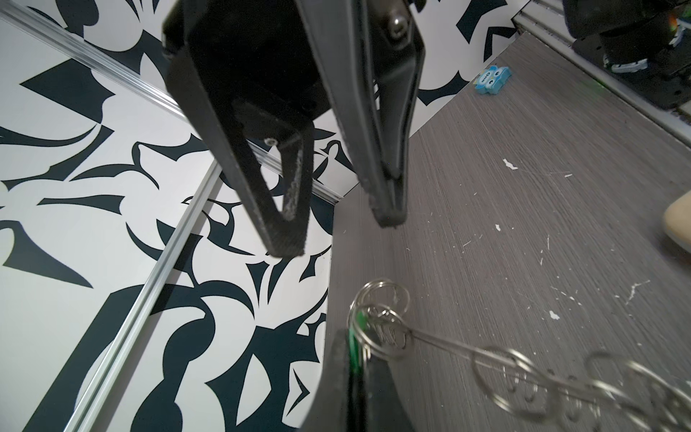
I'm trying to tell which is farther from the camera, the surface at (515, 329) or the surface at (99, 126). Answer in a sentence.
The surface at (99, 126) is the farther one.

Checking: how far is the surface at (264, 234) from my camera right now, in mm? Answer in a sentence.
It's roughly 84 mm from the lens.

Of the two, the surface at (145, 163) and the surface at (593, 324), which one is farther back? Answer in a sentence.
That would be the surface at (145, 163).

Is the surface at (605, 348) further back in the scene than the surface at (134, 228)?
no

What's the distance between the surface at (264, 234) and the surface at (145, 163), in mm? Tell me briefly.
719 mm or so.

